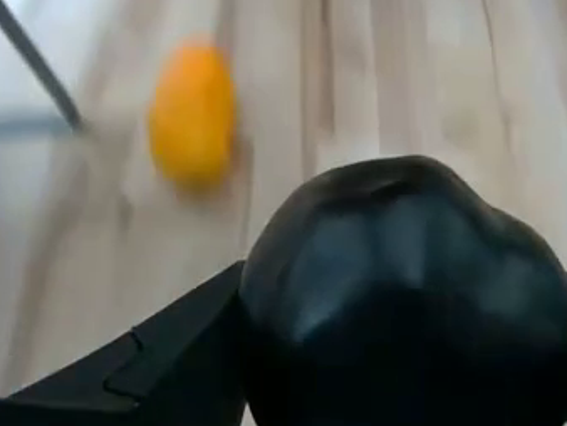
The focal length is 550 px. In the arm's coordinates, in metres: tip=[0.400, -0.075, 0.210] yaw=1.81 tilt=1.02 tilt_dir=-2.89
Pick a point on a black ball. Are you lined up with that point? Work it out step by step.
Black ball: at (405, 317)
Going straight down, the gripper lands at: (399, 287)
Offset right in the picture ≈ -0.002 m
Offset up in the picture ≈ -0.021 m
Picture right, in the arm's axes = (cos(yaw), sin(yaw)) = (cos(1.81), sin(1.81)) = (-0.237, 0.972)
Picture up, in the arm's axes = (-sin(yaw), cos(yaw)) = (-0.972, -0.237)
Move = offset right × picture right + offset up × picture up = -0.002 × (-0.237, 0.972) + (-0.021) × (-0.972, -0.237) = (0.021, 0.003) m
Target = tip + move = (0.400, -0.075) + (0.021, 0.003) = (0.421, -0.072) m
Length of the move = √(0.021² + 0.003²) = 0.021 m
Lined up (within 0.02 m)? 0.021 ≥ 0.02, so no
